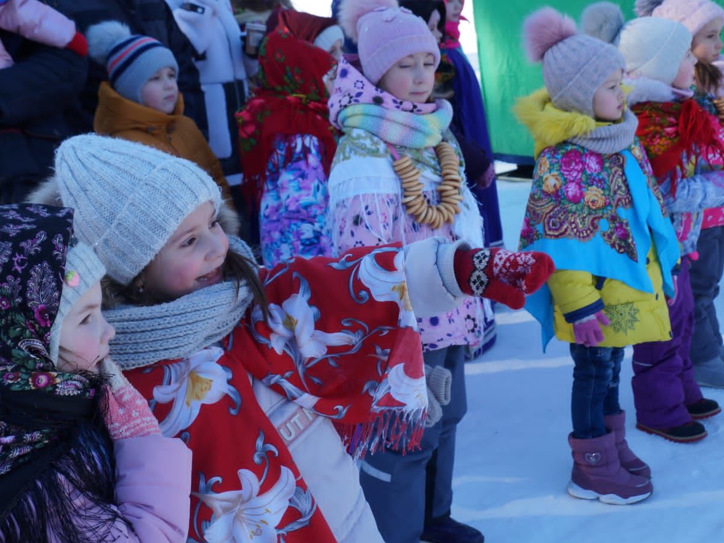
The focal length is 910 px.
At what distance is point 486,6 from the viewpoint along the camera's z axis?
671 centimetres

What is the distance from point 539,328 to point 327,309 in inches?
120

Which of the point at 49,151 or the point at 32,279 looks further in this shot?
the point at 49,151

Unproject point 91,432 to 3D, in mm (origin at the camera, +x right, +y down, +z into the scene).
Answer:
(-363, 217, 1247)

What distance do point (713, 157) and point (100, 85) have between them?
2.18 m

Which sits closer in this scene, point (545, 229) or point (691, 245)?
point (545, 229)

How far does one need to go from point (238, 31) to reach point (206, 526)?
3.04 metres

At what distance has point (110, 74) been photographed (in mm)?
3229

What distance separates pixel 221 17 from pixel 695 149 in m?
2.13

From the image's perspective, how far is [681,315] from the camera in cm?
323

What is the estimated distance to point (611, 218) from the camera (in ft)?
8.89

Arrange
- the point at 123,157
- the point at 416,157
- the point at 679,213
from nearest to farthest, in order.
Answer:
the point at 123,157 < the point at 416,157 < the point at 679,213

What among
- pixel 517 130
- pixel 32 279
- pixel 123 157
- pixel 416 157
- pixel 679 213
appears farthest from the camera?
pixel 517 130

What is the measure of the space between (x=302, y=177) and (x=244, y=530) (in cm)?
171

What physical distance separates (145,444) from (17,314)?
258mm

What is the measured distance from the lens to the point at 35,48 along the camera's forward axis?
2.89 meters

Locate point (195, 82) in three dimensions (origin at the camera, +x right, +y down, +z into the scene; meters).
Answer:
(-0.69, -0.79, 3.82)

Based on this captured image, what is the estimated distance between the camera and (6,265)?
1177 mm

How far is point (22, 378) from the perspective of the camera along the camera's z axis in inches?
46.5

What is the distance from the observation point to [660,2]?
390 centimetres

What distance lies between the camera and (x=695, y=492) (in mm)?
2893

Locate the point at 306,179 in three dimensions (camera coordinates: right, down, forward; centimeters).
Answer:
(-18, -31, 303)
